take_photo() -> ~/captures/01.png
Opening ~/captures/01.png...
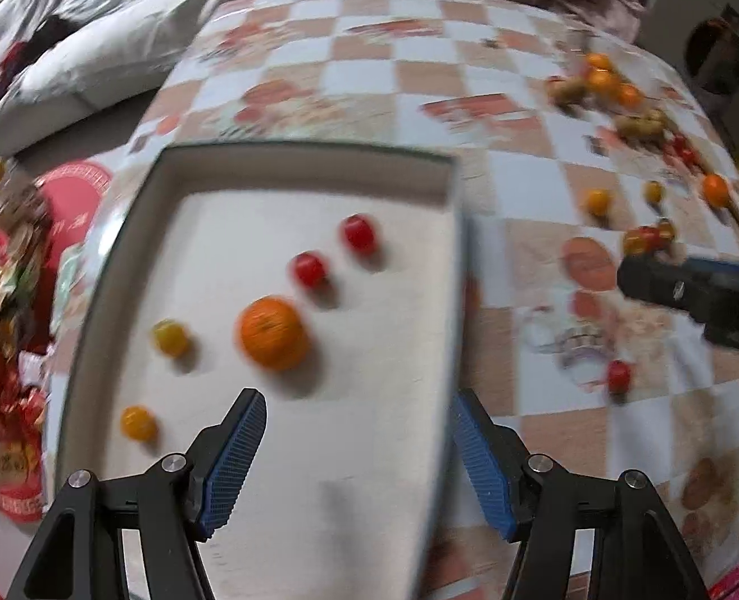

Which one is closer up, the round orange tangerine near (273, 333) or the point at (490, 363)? round orange tangerine near (273, 333)
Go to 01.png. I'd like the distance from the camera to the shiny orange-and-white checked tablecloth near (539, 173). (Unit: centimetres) 23.1
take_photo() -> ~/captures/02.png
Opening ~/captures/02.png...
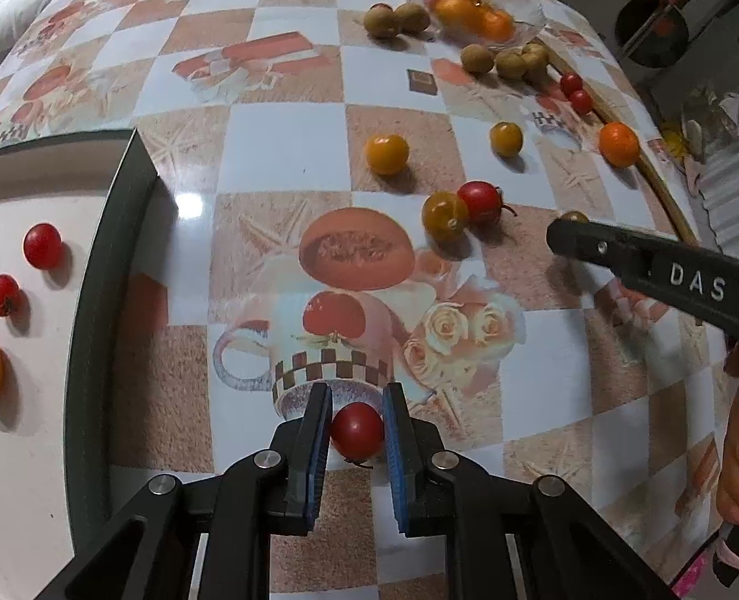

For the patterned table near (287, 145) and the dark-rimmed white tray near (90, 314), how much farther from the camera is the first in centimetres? 6.4
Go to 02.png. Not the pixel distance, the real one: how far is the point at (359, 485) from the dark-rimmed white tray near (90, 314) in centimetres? 12.9
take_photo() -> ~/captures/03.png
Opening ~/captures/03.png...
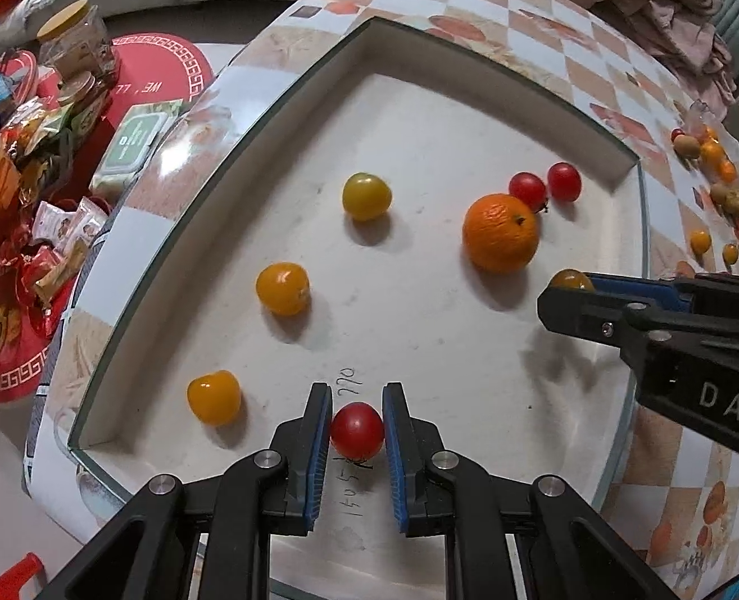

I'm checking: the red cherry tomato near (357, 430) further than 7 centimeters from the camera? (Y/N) Y.
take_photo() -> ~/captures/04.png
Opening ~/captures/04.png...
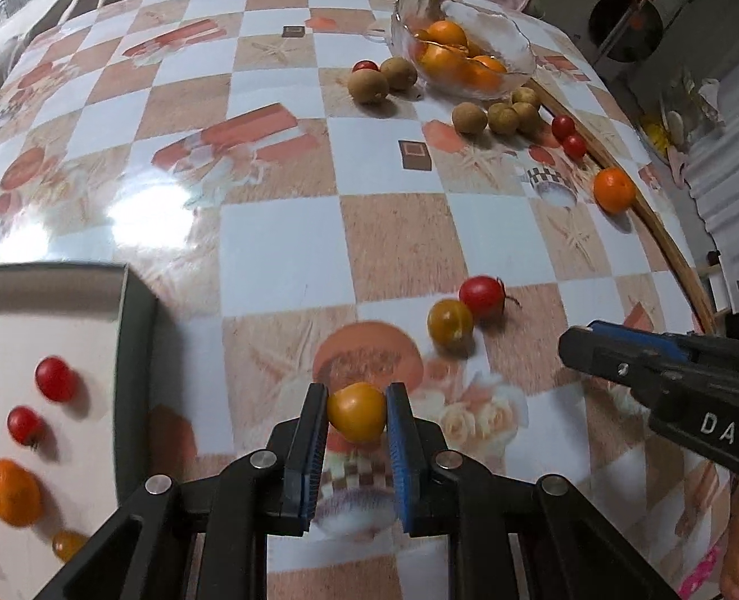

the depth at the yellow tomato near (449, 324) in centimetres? 15.6
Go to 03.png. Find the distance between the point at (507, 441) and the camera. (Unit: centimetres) 14.1
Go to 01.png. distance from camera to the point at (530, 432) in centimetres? 17.1
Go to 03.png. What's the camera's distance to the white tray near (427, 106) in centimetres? 19.4
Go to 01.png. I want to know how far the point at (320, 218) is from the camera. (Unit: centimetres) 21.5
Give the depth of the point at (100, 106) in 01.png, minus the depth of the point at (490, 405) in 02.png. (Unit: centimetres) 76.8
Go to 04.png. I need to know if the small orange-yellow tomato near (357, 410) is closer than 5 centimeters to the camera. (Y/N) N.
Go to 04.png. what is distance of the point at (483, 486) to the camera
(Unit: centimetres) 6.2
